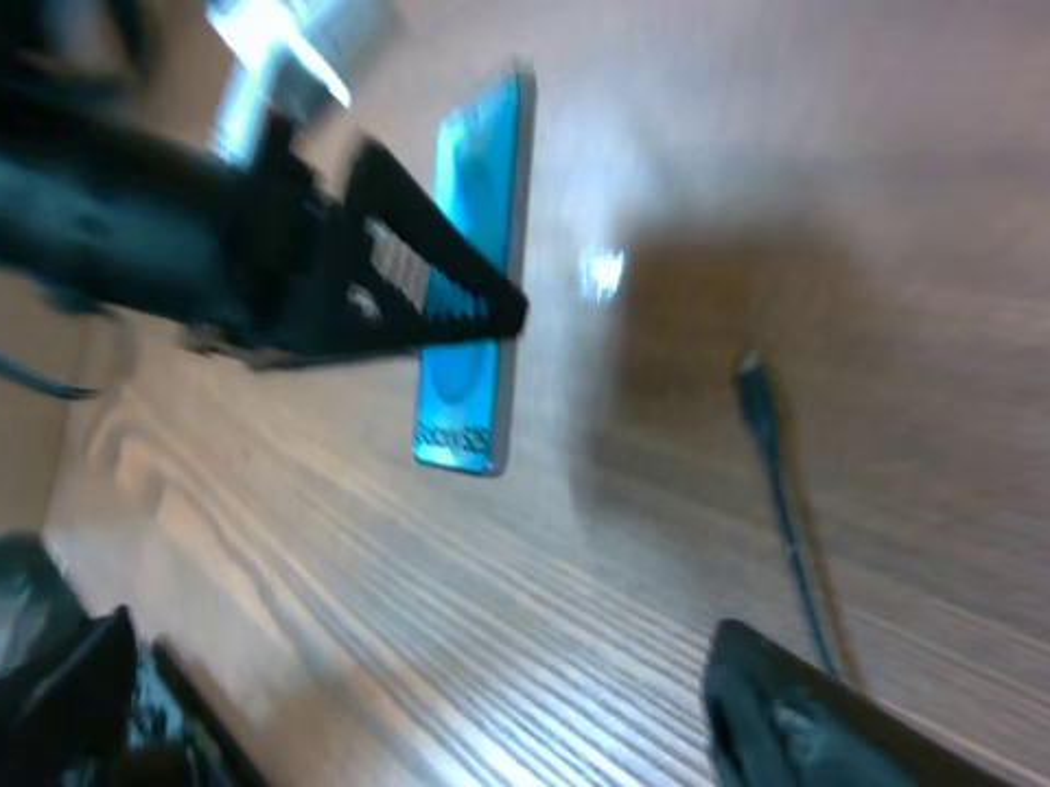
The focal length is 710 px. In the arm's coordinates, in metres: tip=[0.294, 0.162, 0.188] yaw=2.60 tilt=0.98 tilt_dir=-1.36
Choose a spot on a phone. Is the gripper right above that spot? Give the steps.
Phone: at (488, 127)
Spot straight below the gripper: (857, 596)
Offset right in the picture ≈ -0.075 m
Offset up in the picture ≈ 0.162 m
Picture right, in the arm's axes = (cos(yaw), sin(yaw)) = (cos(2.60), sin(2.60)) = (-0.857, 0.516)
Picture up, in the arm's axes = (-sin(yaw), cos(yaw)) = (-0.516, -0.857)
Move = offset right · picture right + offset up · picture up = -0.075 · (-0.857, 0.516) + 0.162 · (-0.516, -0.857) = (-0.019, -0.178) m
Goal = tip + move = (0.294, 0.162) + (-0.019, -0.178) = (0.275, -0.016) m
Length of the move = √((-0.019)² + (-0.178)²) = 0.179 m
Lined up (within 0.02 m)? 0.179 ≥ 0.02, so no
